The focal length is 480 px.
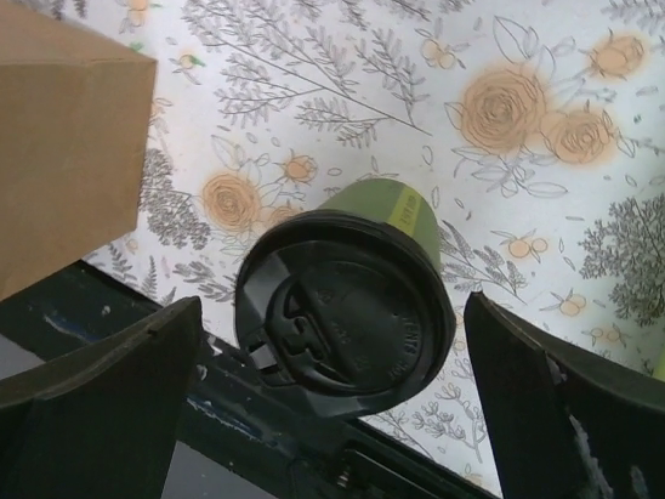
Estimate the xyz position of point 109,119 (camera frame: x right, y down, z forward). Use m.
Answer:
(-0.125, -0.073, 0.267)

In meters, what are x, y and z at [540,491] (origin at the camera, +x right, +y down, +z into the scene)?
(0.042, 0.049, 0.095)

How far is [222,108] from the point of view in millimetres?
286

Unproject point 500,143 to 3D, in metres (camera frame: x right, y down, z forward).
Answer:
(0.089, -0.056, 0.250)

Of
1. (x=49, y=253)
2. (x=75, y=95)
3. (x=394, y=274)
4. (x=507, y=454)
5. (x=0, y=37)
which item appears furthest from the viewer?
(x=49, y=253)

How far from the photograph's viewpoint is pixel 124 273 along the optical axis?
0.363 metres

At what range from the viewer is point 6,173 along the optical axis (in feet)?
0.707

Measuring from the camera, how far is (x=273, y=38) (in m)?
0.260

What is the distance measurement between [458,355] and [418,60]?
0.183m

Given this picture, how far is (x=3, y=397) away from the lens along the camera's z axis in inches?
2.88

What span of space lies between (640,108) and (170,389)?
240 millimetres

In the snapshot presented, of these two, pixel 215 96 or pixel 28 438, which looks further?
pixel 215 96

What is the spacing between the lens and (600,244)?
0.257 m

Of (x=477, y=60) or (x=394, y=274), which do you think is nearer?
(x=394, y=274)

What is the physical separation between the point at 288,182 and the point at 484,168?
0.380 feet

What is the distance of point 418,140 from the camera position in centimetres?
26.1

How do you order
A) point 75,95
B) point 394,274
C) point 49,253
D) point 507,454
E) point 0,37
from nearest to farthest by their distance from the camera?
point 507,454 < point 394,274 < point 0,37 < point 75,95 < point 49,253

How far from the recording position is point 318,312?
183 millimetres

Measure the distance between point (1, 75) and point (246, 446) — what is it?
32.5 cm

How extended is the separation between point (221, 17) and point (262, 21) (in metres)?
0.025

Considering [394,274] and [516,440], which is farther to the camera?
[394,274]

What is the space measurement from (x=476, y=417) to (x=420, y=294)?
19.6cm

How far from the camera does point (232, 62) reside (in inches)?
10.73
